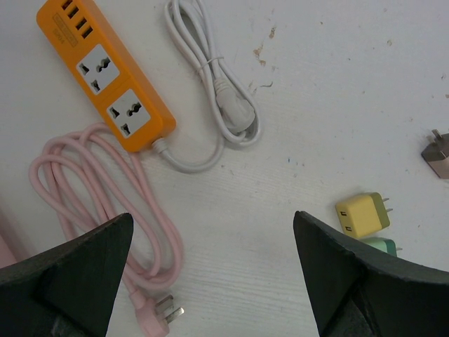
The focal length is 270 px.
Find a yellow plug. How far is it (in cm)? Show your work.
Position in the image: (362, 213)
Edges: (340, 222), (385, 207)
Size in the image = sqrt((385 - 340)**2 + (222 - 207)**2) = 47 px
True size ~ 5.1 cm
Distance from the camera = focal length * true size / size in the image = 270 * 5.1 / 47 = 29.3 cm
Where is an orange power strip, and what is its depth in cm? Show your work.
Position in the image: (105, 69)
Edges: (81, 86), (128, 53)
Size in the image = sqrt((128 - 81)**2 + (86 - 53)**2) = 57 px
True size ~ 5.4 cm
Distance from the camera = focal length * true size / size in the image = 270 * 5.4 / 57 = 25.6 cm
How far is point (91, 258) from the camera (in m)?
0.101
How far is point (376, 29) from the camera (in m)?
0.354
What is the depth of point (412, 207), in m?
0.338
